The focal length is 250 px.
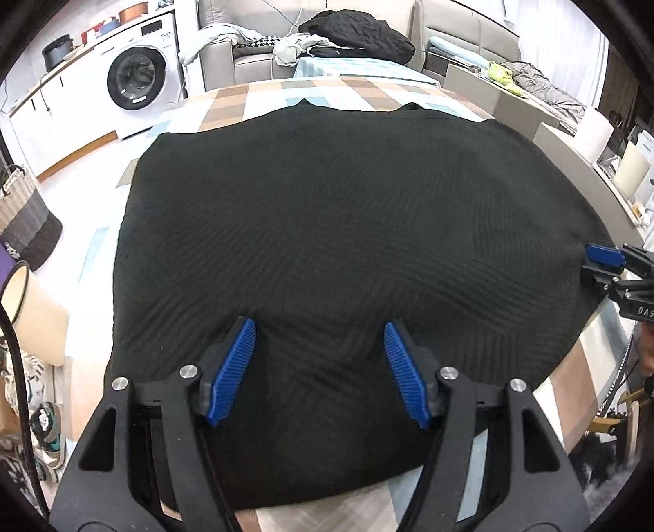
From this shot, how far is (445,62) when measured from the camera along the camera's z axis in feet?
6.035

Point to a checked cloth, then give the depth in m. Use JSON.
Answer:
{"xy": [286, 92], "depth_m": 0.427}

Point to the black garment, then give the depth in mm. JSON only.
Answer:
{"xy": [348, 229], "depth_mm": 173}

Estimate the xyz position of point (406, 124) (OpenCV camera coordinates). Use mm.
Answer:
(120, -181, 296)

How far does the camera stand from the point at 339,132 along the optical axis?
26.4 cm

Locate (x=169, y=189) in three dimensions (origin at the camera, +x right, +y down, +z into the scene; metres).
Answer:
(-0.137, -0.063, 0.197)

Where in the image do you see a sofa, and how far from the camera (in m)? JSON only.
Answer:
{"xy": [254, 61], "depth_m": 1.348}

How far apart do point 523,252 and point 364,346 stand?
15.7cm

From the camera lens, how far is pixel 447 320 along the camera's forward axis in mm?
131

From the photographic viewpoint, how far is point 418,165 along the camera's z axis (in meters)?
0.230

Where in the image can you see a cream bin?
[33,315]

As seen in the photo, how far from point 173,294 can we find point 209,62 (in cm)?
189.5

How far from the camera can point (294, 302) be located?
0.452 ft

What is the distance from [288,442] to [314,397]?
0.088 feet

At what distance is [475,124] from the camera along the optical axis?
33.9cm

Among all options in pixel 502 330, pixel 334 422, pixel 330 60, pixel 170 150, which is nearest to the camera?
pixel 334 422

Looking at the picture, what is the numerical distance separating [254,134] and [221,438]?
285 mm

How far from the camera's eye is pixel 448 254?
0.157 m

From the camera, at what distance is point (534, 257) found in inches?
6.08

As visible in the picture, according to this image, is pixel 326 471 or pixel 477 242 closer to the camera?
pixel 326 471

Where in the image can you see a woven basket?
(25, 221)

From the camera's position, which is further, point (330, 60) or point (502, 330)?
point (330, 60)
